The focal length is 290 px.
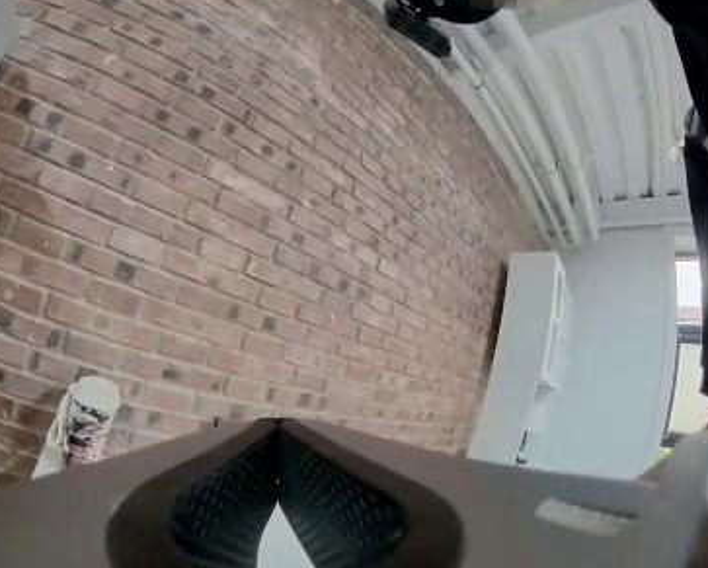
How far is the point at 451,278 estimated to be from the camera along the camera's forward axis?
1286mm

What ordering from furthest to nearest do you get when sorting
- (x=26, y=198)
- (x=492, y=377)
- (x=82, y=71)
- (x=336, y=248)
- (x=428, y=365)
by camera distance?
(x=492, y=377)
(x=428, y=365)
(x=336, y=248)
(x=82, y=71)
(x=26, y=198)

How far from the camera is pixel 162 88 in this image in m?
0.481

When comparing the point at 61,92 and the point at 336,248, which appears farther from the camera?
the point at 336,248

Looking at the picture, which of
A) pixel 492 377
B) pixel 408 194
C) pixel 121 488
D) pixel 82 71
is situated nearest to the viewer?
pixel 121 488

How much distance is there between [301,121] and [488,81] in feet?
3.653

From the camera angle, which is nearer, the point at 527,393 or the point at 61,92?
the point at 61,92

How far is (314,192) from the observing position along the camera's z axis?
77.5cm

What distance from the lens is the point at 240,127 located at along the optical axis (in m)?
0.618

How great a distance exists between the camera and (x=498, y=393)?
56.57 inches

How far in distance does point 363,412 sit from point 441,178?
38.07 inches

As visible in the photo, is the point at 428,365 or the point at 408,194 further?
the point at 428,365

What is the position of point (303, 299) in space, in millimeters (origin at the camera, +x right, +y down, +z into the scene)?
(-129, 41, 756)

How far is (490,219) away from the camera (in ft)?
5.236

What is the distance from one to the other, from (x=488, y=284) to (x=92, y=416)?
1.686 metres

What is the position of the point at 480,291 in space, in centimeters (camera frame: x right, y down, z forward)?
(63.9, 3.9, 150.4)

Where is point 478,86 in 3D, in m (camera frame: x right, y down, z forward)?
(0.652, -0.937, 1.300)

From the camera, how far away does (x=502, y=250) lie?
1719 mm

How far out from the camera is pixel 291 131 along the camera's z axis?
72.0cm

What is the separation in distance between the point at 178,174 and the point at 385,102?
0.797 meters

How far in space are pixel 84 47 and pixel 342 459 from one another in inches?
32.24

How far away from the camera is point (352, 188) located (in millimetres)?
872

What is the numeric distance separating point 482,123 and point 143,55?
167.2cm
